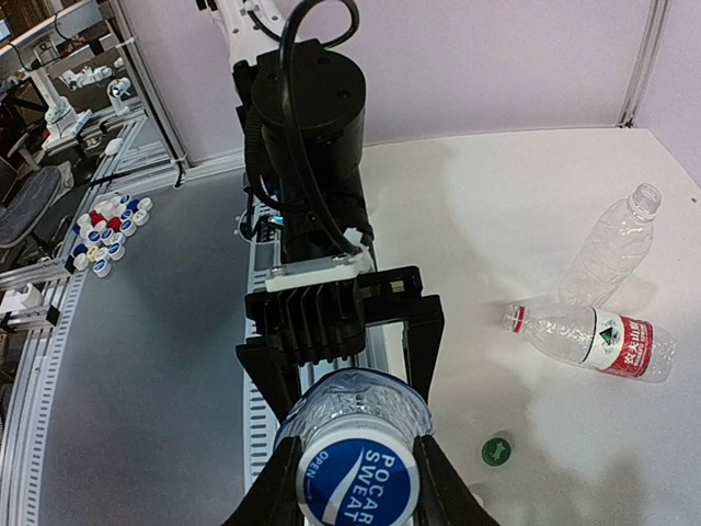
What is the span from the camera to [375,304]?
0.196m

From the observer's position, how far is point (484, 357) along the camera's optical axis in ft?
1.329

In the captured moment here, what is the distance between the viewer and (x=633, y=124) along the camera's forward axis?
0.691 meters

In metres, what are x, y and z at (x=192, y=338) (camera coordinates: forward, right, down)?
(0.465, -0.215, 0.103)

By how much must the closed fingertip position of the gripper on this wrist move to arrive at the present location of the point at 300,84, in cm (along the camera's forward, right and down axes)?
(7.3, -2.6, -13.8)

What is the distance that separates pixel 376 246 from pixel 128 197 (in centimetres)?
51.8

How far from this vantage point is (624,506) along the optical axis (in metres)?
0.267

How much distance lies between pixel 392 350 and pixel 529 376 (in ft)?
0.540

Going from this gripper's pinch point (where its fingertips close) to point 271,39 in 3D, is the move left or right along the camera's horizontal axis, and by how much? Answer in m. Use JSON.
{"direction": "left", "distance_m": 0.064}

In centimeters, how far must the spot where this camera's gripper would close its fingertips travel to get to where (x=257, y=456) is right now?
33.1

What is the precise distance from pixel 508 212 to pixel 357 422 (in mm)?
525

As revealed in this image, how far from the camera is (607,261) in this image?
1.038 feet

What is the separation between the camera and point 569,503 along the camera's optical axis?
11.30 inches

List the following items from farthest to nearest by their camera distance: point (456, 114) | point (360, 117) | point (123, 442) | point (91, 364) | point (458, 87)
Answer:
1. point (456, 114)
2. point (458, 87)
3. point (91, 364)
4. point (123, 442)
5. point (360, 117)

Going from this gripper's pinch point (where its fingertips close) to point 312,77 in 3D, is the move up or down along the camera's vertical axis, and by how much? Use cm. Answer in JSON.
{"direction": "up", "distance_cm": 14.3}

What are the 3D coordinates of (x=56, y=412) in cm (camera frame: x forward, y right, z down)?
(40.4, -44.2, 22.5)

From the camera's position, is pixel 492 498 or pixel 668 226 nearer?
pixel 492 498

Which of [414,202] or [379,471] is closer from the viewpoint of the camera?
[379,471]

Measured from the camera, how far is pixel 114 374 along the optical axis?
43.9cm

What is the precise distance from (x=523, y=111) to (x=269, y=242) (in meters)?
0.587

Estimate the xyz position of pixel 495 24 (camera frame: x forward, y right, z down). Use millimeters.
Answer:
(544, 257, -425)

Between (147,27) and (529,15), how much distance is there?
673mm

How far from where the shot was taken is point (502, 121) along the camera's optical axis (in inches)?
28.17

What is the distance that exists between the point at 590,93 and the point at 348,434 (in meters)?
0.897

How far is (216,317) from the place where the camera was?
482 millimetres

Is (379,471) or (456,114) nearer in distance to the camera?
(379,471)

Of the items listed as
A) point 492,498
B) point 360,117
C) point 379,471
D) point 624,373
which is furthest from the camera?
point 624,373
